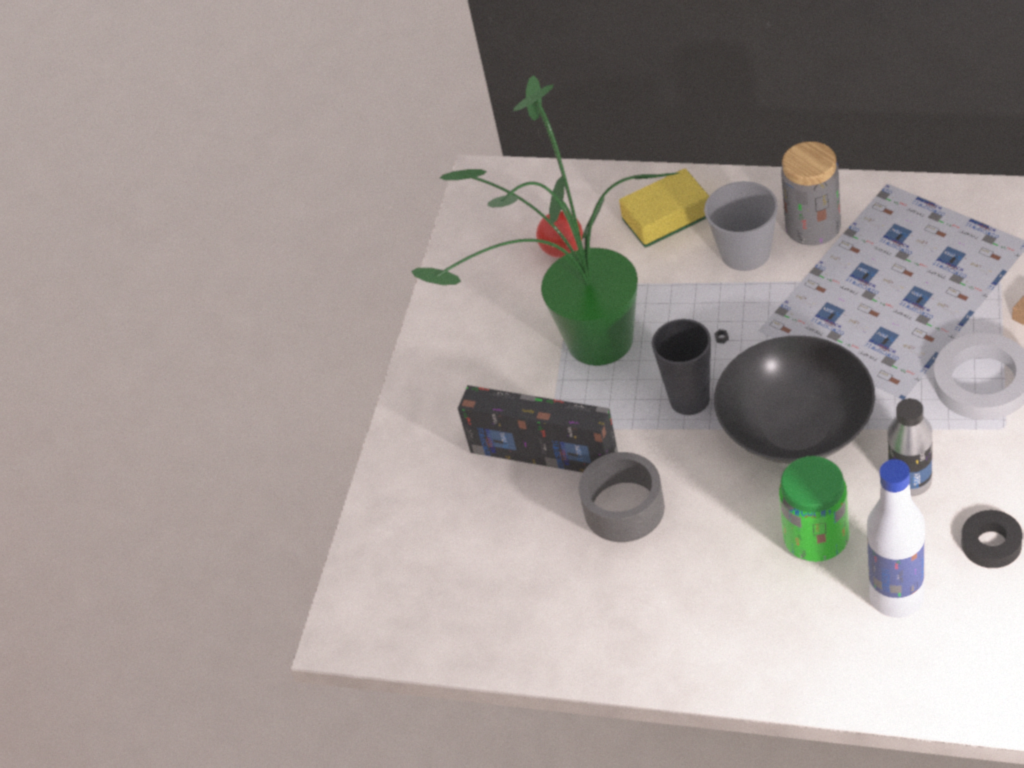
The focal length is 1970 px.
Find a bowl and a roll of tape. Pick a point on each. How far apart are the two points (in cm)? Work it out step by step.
Bowl: pixel (794, 398), depth ≈ 237.3 cm
Roll of tape: pixel (615, 474), depth ≈ 232.5 cm
Gap in the image plane ≈ 23.6 cm
Depth gap = 237.3 - 232.5 = 4.8 cm
Distance = sqrt(gap in the image plane^2 + depth gap^2) = sqrt(23.6^2 + 4.8^2) = 24.1 cm
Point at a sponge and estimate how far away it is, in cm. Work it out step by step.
Position in the image: (664, 207)
Opposite edges: (627, 225), (703, 189)
Size in pixels = sqrt((703 - 627)^2 + (225 - 189)^2) = 84 px
Real size ≈ 11.0 cm
Distance = focal length * real size / size in pixels = 1970 * 11.0 / 84 = 258.0 cm
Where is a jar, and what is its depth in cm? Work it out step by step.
Position in the image: (814, 509)
Opposite edges: (811, 456), (816, 561)
Size in pixels = sqrt((816 - 811)^2 + (561 - 456)^2) = 105 px
Real size ≈ 12.3 cm
Distance = focal length * real size / size in pixels = 1970 * 12.3 / 105 = 230.8 cm
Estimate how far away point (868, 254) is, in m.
2.505
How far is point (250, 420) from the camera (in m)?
3.669
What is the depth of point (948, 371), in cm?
233.6
